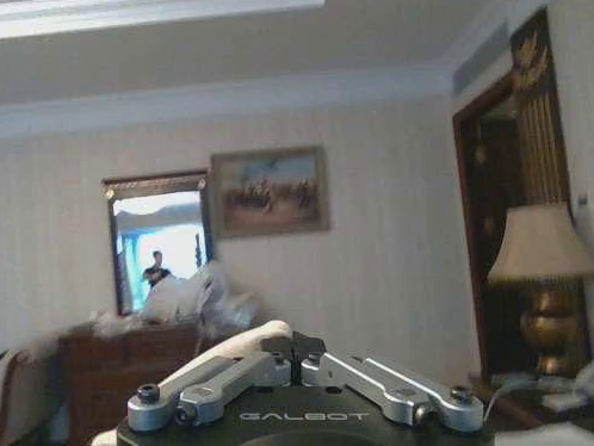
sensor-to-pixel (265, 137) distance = 341 centimetres
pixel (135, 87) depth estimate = 325 centimetres
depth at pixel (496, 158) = 325 centimetres
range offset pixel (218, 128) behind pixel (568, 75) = 119 centimetres
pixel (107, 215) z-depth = 325 centimetres
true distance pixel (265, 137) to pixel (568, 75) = 189 centimetres
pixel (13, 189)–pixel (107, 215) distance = 73 centimetres
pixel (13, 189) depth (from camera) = 325 centimetres
